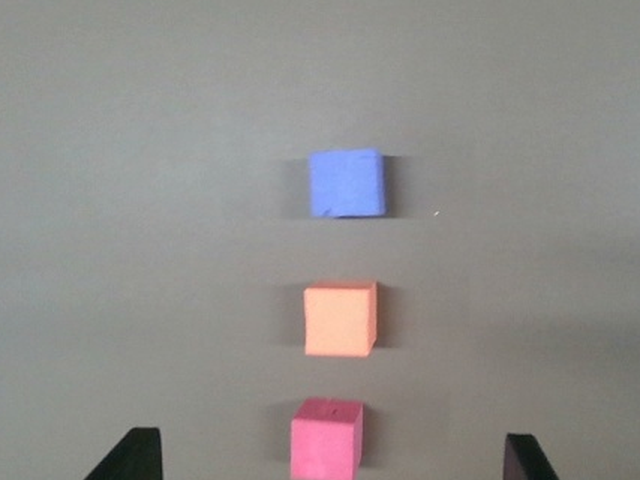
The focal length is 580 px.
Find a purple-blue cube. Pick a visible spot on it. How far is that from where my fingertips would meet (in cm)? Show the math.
Where the fingertips would meet: at (333, 466), depth ≈ 16.4 cm
Purple-blue cube: at (346, 186), depth ≈ 52.4 cm
Ahead = object depth − fingertip depth = 52.4 − 16.4 = 36.0 cm
Right of the fingertips ≈ -1.1 cm
Down from the fingertips ≈ -11.6 cm
Distance = √(ahead² + right² + down²) = √(36.0² + (-1.1)² + (-11.6)²) = 37.8 cm
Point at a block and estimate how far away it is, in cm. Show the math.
Position in the image: (327, 426)
Edges: (291, 437), (361, 444)
Size in pixels = √((361 − 291)² + (444 − 437)²) = 70 px
Actual size ≈ 6.7 cm
Depth = focal length × actual size / size in pixels = 580 × 6.7 / 70 = 55.5 cm
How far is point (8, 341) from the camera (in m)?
0.641
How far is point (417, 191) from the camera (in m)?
0.574
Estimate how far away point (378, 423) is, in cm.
59.6
